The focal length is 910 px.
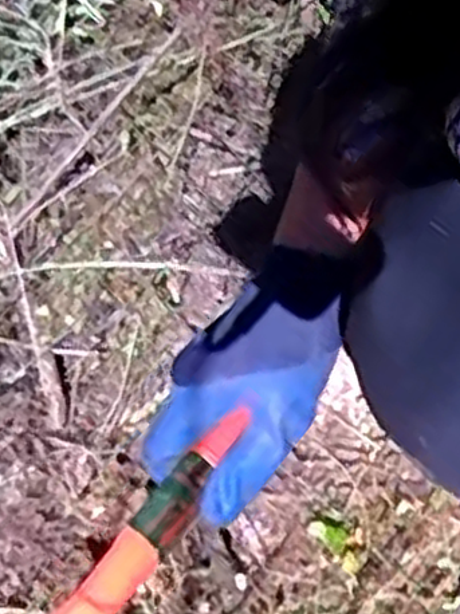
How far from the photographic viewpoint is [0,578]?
1.696ft

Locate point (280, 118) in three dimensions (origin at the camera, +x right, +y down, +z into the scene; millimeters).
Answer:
(40, -149, 703)

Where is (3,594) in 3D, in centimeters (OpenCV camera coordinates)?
(-12.1, 15.2, 51.1)

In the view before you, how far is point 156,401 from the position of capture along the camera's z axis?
61.2 centimetres

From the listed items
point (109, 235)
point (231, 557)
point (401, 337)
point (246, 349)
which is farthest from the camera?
point (109, 235)

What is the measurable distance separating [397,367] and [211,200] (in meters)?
0.394

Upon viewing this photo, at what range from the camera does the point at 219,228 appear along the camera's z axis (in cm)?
67.1

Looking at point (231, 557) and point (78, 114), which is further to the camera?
point (78, 114)

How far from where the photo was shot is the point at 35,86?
0.660 metres

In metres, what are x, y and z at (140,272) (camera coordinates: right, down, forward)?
(-0.060, -0.023, 0.609)

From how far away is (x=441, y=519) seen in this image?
577mm

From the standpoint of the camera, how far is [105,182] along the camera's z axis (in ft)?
2.168

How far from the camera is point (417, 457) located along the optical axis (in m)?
0.315

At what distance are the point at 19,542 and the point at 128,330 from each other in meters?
0.146

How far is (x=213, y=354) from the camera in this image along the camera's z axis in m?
0.465

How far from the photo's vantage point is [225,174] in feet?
2.250

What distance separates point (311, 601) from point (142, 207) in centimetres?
27.5

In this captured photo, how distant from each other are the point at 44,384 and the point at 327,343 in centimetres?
21.0

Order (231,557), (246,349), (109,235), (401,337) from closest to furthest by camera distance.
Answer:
(401,337), (246,349), (231,557), (109,235)

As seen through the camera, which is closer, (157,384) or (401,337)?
(401,337)

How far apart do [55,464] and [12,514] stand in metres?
0.040

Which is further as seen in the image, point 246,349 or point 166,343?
point 166,343
